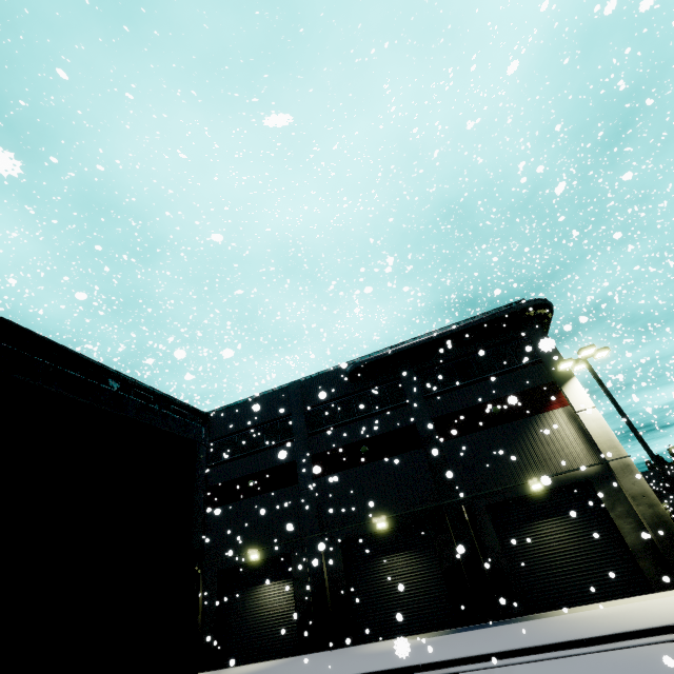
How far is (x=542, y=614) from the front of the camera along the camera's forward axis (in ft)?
46.1

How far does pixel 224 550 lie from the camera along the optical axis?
20.7 meters

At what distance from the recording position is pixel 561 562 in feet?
50.0

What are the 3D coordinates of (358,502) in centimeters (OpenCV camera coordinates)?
(124, 950, 1930)

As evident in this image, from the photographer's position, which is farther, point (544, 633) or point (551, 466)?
point (551, 466)

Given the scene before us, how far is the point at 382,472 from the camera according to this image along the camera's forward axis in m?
19.6

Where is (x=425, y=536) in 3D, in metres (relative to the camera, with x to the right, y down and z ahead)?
(4.65, 10.43, 17.61)

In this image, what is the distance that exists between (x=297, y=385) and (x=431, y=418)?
31.8 feet

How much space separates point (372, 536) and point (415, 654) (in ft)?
21.0

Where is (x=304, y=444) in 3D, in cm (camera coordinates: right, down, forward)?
(-210, 706, 2203)

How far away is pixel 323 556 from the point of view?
1850cm

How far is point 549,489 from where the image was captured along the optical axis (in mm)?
16453

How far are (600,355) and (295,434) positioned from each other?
18318 mm

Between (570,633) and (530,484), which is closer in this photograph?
(570,633)

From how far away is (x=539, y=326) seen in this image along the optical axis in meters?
20.3

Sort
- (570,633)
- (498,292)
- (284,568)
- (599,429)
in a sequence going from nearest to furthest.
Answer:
(498,292)
(570,633)
(599,429)
(284,568)

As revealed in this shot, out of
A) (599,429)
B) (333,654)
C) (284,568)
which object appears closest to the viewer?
(333,654)

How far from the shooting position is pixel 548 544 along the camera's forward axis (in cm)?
1572

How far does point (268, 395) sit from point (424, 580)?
14996 mm

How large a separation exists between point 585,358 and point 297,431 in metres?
17.3

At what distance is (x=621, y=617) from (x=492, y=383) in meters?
10.9

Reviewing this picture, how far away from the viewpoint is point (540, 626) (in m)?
12.4

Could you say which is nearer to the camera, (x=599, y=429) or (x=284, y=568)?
(x=599, y=429)
